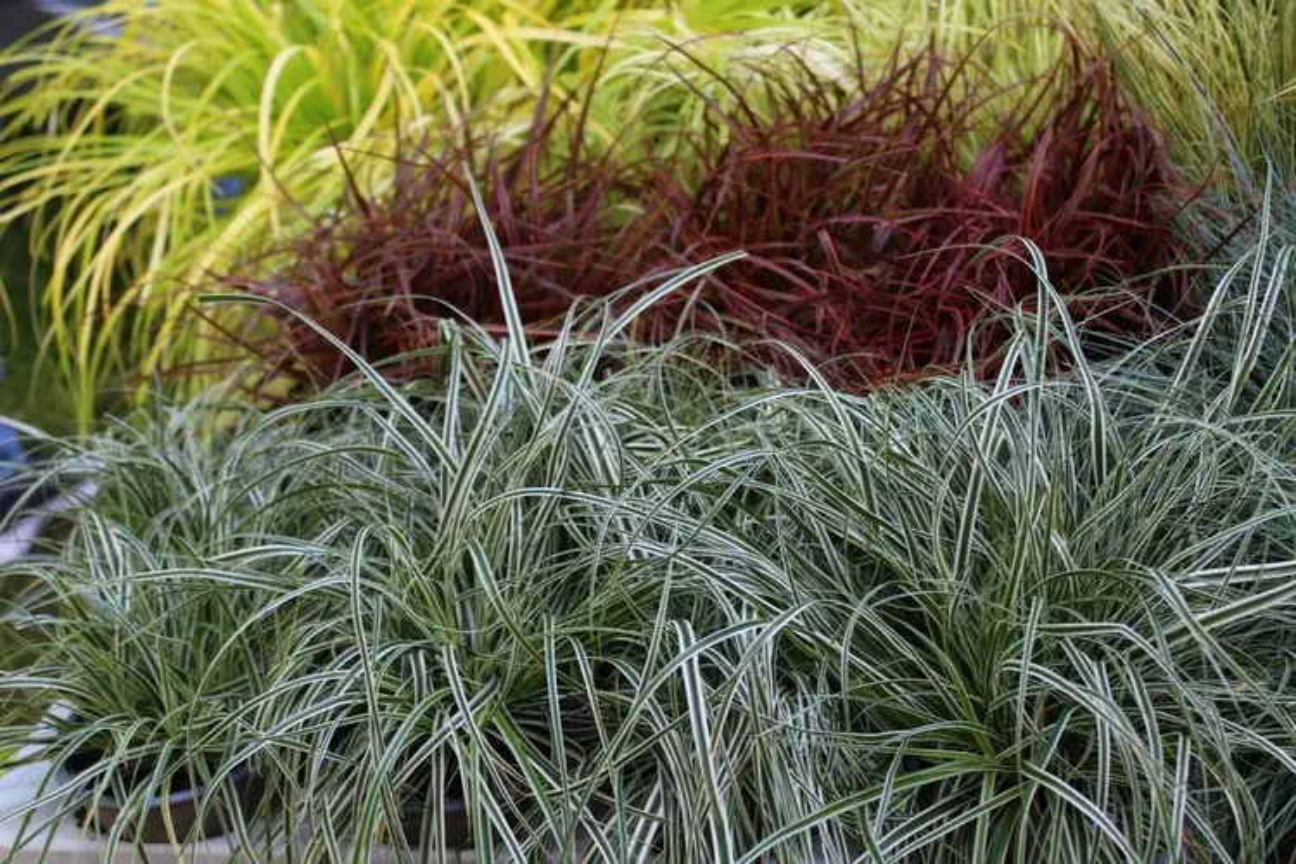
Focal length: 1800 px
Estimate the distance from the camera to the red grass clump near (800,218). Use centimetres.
The red grass clump near (800,218) lies at roughly 127 centimeters from the camera.

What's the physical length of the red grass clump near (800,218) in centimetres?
The estimate for the length of the red grass clump near (800,218) is 68 centimeters.

